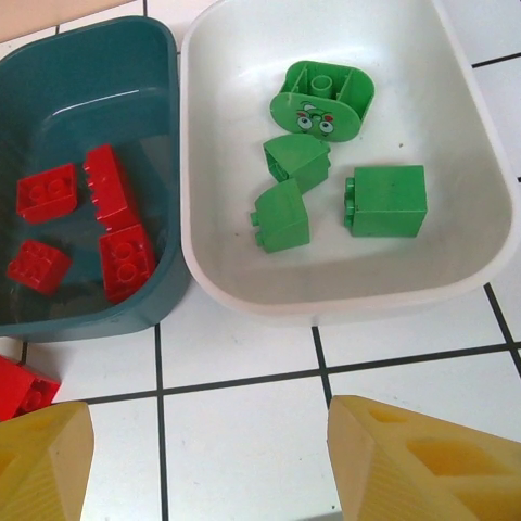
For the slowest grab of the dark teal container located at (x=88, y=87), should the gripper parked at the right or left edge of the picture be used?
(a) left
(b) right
b
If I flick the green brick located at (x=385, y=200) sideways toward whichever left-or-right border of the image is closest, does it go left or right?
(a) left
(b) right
b
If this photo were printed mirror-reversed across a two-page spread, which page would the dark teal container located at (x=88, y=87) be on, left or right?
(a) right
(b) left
a
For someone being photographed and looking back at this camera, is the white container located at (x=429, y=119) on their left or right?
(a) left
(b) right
a
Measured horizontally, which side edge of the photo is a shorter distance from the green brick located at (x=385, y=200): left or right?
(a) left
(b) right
b
